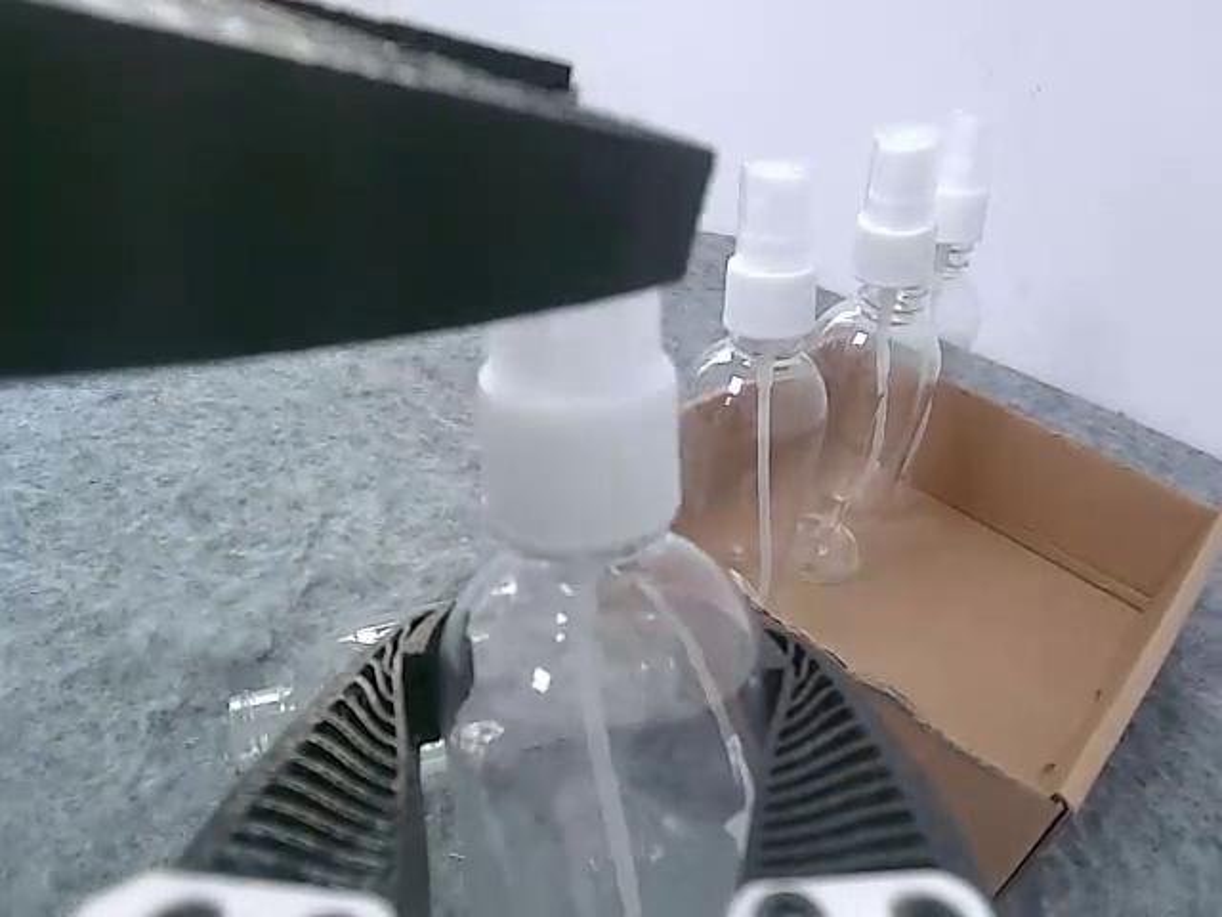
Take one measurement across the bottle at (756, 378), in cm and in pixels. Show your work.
Real size: about 3.6 cm
Endpoints: (697, 365), (825, 394)
Size in the image = sqrt((825 - 697)^2 + (394 - 365)^2) = 131 px
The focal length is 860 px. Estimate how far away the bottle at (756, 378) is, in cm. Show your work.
Depth = focal length * real size / size in the image = 860 * 3.6 / 131 = 23.6 cm
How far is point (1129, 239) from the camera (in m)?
0.404
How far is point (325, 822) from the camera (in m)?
0.086
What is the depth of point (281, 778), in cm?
9.0
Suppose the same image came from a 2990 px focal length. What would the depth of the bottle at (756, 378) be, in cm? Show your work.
Depth = focal length * real size / size in the image = 2990 * 3.6 / 131 = 82.2 cm
